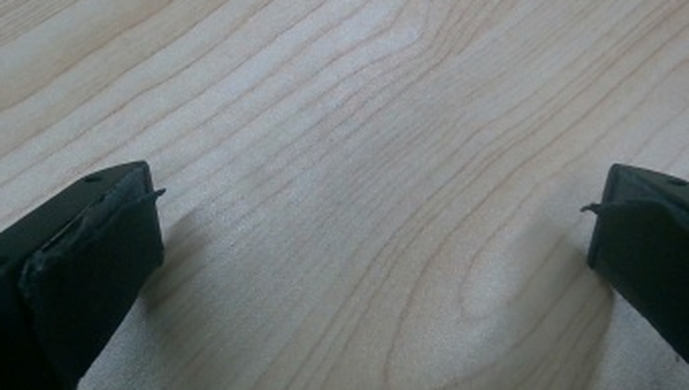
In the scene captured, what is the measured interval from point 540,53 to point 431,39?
30mm

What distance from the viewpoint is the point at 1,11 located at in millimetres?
119

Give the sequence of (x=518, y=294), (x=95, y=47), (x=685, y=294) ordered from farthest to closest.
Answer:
(x=95, y=47)
(x=518, y=294)
(x=685, y=294)

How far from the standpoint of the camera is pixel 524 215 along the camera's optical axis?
10.1 centimetres

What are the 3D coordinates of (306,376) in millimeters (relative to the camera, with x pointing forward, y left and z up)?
(89, 8, -36)

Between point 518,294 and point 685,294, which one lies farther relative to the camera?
point 518,294

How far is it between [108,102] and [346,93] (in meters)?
0.060

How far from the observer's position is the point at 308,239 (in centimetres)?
9.8

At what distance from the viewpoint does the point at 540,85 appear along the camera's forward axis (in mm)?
114

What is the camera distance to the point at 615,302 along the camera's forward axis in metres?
0.095

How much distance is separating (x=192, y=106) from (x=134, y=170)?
35 millimetres

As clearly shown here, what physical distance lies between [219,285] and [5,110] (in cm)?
7.3

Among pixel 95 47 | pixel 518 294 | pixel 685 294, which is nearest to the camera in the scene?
pixel 685 294

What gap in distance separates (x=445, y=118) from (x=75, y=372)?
9.1 centimetres

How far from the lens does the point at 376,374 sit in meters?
0.089

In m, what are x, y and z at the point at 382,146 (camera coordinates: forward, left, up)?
(0.106, -0.009, 0.012)

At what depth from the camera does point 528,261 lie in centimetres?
9.7

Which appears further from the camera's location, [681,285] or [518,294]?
[518,294]

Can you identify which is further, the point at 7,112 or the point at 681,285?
the point at 7,112

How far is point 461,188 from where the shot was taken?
0.338ft

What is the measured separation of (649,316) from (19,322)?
0.309ft

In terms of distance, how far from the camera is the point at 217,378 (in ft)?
0.290

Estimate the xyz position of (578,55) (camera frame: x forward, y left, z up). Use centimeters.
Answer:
(11.8, -6.3, 3.8)
